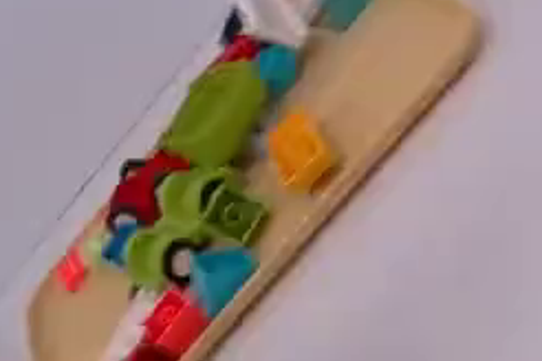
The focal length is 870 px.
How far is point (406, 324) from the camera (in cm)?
41.0
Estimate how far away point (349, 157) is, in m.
0.52
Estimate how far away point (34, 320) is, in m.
0.73
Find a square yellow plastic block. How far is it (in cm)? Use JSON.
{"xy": [302, 157], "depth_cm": 51.2}
